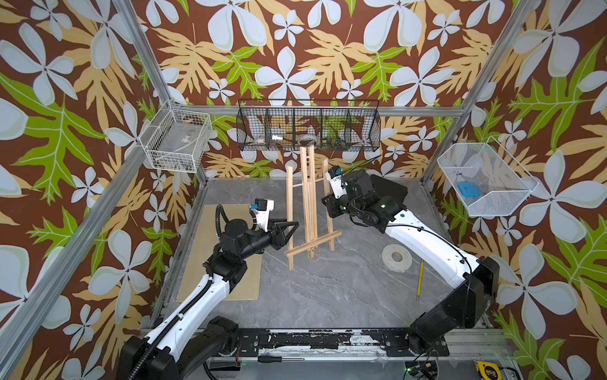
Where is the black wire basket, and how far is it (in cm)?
(267, 124), 98.3 cm
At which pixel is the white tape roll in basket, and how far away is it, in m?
(308, 139), 1.000 m
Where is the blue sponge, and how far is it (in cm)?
(469, 190), 82.9 cm
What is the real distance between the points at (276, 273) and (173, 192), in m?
0.565
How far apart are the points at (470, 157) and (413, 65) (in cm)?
43.3
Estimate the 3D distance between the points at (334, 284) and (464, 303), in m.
0.500
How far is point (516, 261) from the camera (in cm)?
72.2
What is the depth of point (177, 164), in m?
0.803
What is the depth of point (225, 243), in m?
0.558
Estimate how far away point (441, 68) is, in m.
0.843
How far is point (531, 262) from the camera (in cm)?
65.7
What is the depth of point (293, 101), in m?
0.937
